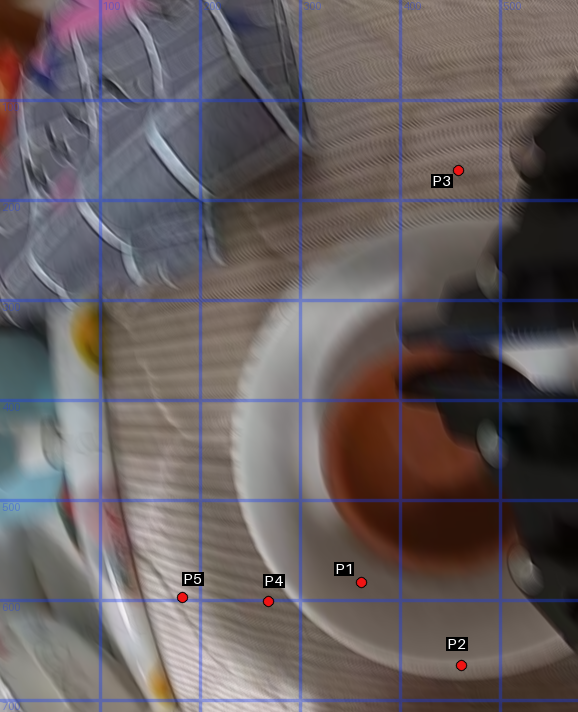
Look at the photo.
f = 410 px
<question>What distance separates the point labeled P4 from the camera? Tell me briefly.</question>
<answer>Roughly 18.4 centimetres from the viewpoint.</answer>
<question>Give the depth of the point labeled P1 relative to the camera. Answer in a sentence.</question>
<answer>I'd say 10.7 centimetres.</answer>
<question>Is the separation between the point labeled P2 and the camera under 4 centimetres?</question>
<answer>Nope.</answer>
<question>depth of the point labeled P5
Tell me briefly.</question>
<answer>Approximately 20.8 centimetres.</answer>
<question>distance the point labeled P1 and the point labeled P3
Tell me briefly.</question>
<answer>Close to 15.3 centimetres.</answer>
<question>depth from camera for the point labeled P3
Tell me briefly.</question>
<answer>Looks like 14.0 centimetres.</answer>
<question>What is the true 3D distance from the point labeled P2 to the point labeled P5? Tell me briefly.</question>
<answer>Around 18.0 centimetres, point to point.</answer>
